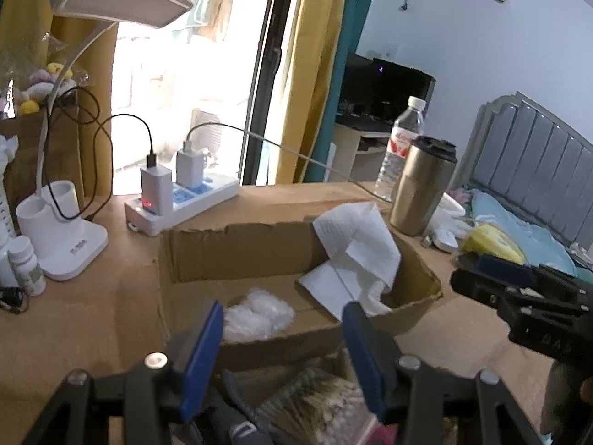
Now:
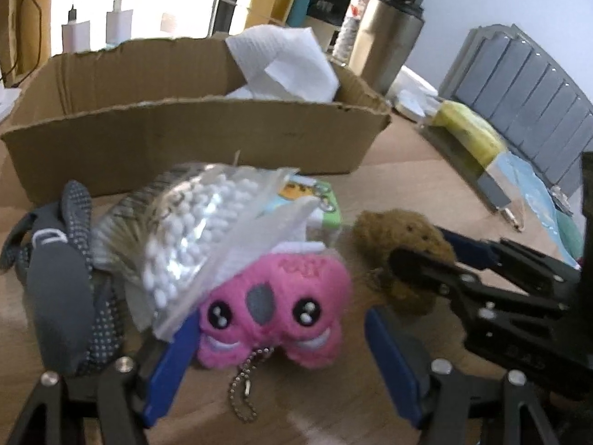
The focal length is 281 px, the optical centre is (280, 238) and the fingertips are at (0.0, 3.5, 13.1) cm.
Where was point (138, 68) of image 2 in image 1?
[241, 246]
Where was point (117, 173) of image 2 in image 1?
[258, 361]
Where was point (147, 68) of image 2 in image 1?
[248, 246]
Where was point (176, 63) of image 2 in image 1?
[273, 243]
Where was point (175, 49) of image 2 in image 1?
[272, 232]
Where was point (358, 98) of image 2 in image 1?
[418, 273]
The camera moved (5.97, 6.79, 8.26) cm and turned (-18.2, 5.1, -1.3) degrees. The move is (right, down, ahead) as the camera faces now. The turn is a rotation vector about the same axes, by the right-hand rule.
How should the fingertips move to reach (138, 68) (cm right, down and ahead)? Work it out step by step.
In image 1: (241, 246)
Lens distortion: too large to triangulate
Depth by eye ≈ 18.9 cm
Right of the camera ≈ -12.4 cm
Down from the camera ≈ -14.8 cm
Offset = (right, down, depth) − fingertips = (-12.4, -14.8, 18.9) − (0.0, 3.5, 13.1) = (-12.4, -18.3, 5.8) cm
Is that point where the fingertips would close? no
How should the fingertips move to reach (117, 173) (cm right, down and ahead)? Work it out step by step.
In image 1: (258, 361)
Lens distortion: too large to triangulate
Depth by eye ≈ 14.7 cm
Right of the camera ≈ -9.9 cm
Down from the camera ≈ -3.9 cm
Offset = (right, down, depth) − fingertips = (-9.9, -3.9, 14.7) − (0.0, 3.5, 13.1) = (-9.9, -7.4, 1.6) cm
Is that point where the fingertips would close? no
